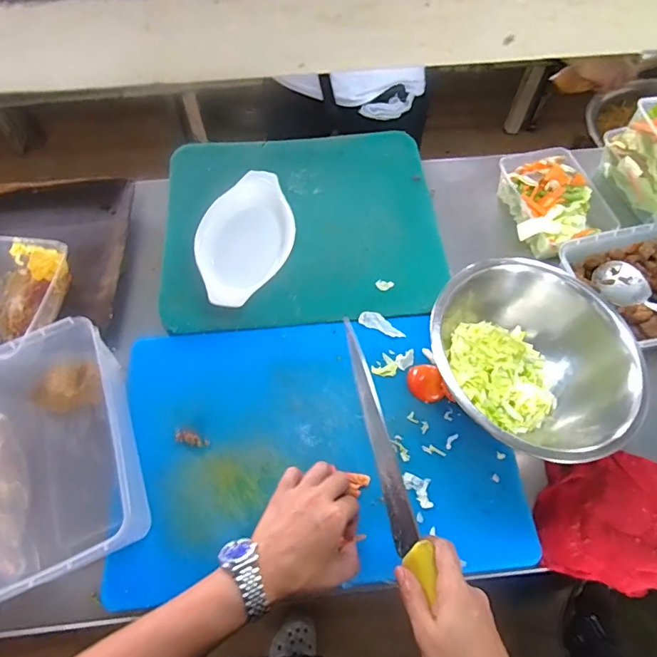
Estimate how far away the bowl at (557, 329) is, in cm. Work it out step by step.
Opposite edges: (433, 359), (644, 359)
Real size: about 23.3 cm
Size in the image = 644 - 433 = 211 px
Focal length: about 470 px
Distance = focal length * real size / size in the image = 470 * 23.3 / 211 = 51.9 cm
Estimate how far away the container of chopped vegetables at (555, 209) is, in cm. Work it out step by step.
Opposite edges: (505, 156), (555, 256)
Real size: about 16.7 cm
Size in the image = sqrt((555 - 505)^2 + (256 - 156)^2) = 112 px
Distance = focal length * real size / size in the image = 470 * 16.7 / 112 = 70.1 cm
